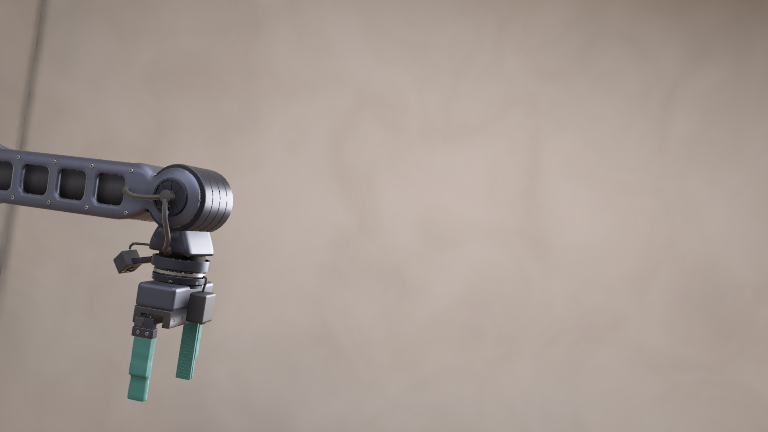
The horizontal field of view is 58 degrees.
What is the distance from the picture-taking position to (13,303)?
2786 mm

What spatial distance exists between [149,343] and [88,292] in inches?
85.06

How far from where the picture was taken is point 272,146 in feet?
8.63

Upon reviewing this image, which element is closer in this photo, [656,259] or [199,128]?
[656,259]

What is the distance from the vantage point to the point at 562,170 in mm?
2458

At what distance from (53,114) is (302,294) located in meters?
1.26

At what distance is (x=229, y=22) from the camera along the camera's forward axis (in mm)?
2673

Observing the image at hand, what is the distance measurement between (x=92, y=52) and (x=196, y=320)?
228.6 centimetres

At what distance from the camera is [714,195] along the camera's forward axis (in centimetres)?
237.4

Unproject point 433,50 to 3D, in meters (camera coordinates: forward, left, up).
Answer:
(2.543, -0.182, 0.609)

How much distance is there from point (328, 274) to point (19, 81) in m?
1.46

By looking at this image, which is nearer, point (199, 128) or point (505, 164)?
point (505, 164)

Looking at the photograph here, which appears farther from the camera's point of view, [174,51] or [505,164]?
[174,51]

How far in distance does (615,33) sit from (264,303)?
5.292 ft

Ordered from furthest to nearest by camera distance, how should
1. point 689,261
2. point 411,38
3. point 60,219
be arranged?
point 60,219
point 411,38
point 689,261

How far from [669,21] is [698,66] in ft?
0.61

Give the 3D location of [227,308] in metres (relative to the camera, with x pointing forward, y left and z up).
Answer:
(2.642, 0.598, -0.354)

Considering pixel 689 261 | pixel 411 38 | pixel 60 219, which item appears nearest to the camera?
pixel 689 261

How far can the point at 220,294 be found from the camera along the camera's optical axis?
2648 mm

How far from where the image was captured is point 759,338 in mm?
2339

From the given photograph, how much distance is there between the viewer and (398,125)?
2556 millimetres

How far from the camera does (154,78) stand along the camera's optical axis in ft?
8.91

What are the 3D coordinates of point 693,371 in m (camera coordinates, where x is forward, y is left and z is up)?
(2.369, -1.061, -0.533)
